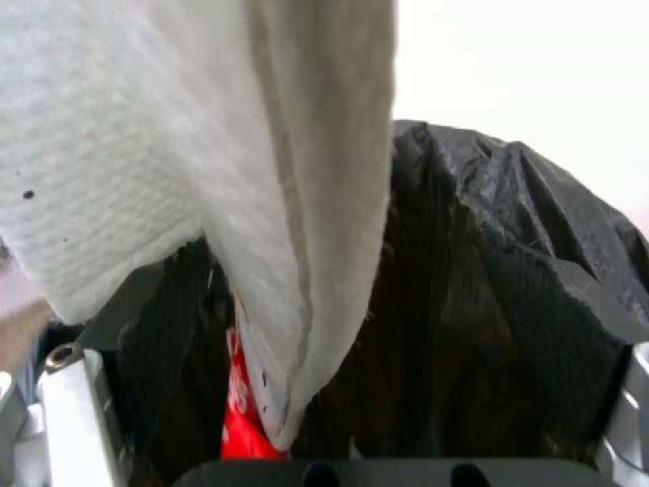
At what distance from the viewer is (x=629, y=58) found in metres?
0.601

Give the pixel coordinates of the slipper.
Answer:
(203, 169)

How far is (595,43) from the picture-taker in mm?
630
